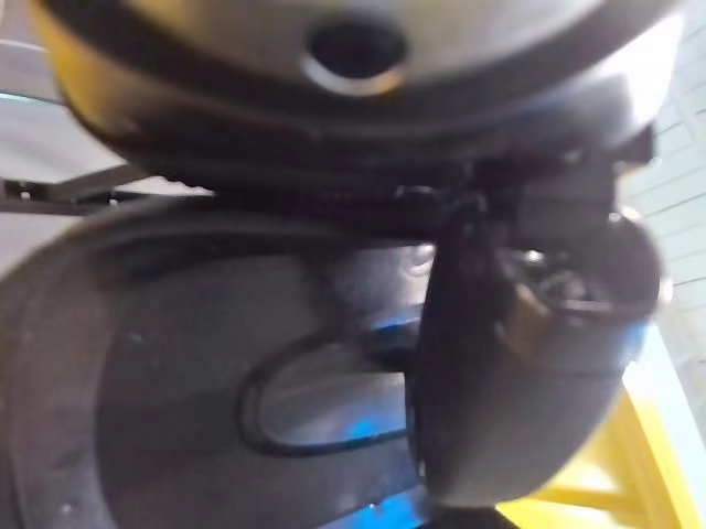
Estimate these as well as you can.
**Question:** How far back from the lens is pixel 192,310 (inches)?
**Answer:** I'd say 3.1 in.

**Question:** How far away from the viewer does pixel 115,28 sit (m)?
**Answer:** Close to 0.042 m.

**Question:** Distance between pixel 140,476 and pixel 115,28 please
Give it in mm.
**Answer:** Roughly 99 mm.

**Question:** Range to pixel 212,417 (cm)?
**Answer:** About 9.1 cm.

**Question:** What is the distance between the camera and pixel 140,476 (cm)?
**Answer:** That's 8.7 cm.

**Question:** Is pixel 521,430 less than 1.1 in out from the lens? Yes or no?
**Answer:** No

